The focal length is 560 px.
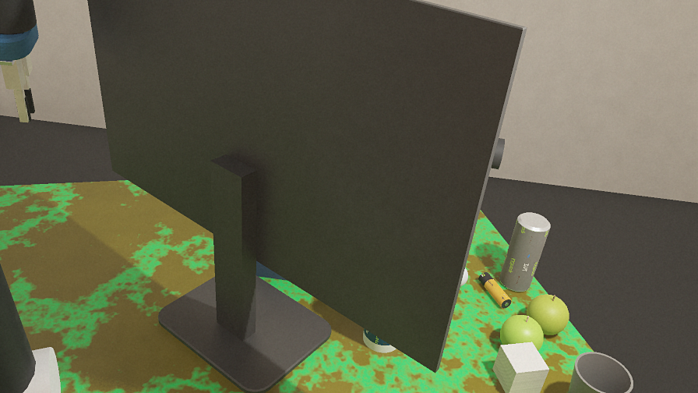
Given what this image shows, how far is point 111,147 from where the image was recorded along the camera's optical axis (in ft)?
2.899

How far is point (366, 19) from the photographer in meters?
0.501

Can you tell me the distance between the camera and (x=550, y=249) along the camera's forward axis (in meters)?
2.735

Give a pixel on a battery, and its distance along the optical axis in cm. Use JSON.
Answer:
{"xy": [495, 290], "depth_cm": 93.4}

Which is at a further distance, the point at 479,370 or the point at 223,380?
the point at 479,370

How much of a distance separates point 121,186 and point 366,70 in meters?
0.775

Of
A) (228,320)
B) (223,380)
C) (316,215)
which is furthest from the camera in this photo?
(228,320)

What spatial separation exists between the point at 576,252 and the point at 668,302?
0.441 metres

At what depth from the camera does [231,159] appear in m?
0.693

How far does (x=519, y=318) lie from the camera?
2.714 ft

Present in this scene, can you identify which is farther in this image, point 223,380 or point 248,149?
point 223,380

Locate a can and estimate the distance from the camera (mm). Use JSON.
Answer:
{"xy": [524, 251], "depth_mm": 918}

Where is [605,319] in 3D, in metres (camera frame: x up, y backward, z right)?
(-0.511, -2.340, 1.068)

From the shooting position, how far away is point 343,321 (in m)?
0.866

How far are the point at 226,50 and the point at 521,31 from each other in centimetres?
34.3

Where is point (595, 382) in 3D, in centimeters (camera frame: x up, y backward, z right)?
(-25.1, -76.0, 33.3)

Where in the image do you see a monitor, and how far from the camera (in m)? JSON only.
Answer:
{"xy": [309, 161], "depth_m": 0.615}

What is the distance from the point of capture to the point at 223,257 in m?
0.748

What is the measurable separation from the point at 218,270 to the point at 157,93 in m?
0.250

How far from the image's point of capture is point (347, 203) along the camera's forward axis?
603 mm

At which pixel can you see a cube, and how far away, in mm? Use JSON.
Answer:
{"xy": [520, 368], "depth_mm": 754}
